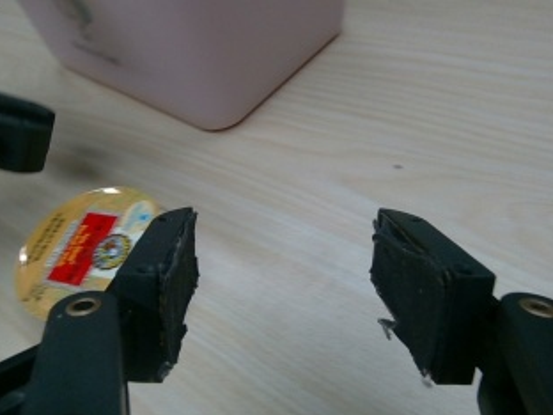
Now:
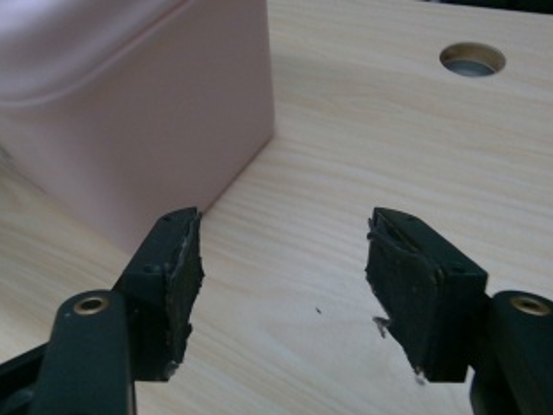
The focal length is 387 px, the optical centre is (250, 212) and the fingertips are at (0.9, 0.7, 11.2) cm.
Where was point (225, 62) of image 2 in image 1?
out of view
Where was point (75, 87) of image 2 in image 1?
out of view
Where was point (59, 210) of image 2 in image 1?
[127, 99]
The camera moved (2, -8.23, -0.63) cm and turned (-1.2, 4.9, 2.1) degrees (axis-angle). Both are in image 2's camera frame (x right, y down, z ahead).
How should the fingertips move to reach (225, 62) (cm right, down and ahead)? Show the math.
Match in image 1: out of view, so can't triangulate
Estimated depth ≈ 20.7 cm
Right of the camera = (x - centre x) × depth / focal length = (225 - 250) × 20.7 / 387 = -1.3 cm
Down from the camera = (y - centre y) × depth / focal length = (62 - 212) × 20.7 / 387 = -8.0 cm
From the fingertips = (right, down, depth) - fingertips = (-1.3, -8.0, 20.7) - (0.9, 0.7, 11.2) = (-2.2, -8.7, 9.5) cm
Between the fingers? no
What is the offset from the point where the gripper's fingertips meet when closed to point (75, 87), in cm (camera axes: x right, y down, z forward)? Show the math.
Match in image 1: out of view, so can't triangulate
Estimated depth ≈ 14.2 cm
Right of the camera = (x - centre x) × depth / focal length = (75 - 250) × 14.2 / 387 = -6.4 cm
Down from the camera = (y - centre y) × depth / focal length = (87 - 212) × 14.2 / 387 = -4.6 cm
From the fingertips = (right, down, depth) - fingertips = (-6.4, -4.6, 14.2) - (0.9, 0.7, 11.2) = (-7.3, -5.3, 3.0) cm
Between the fingers? no
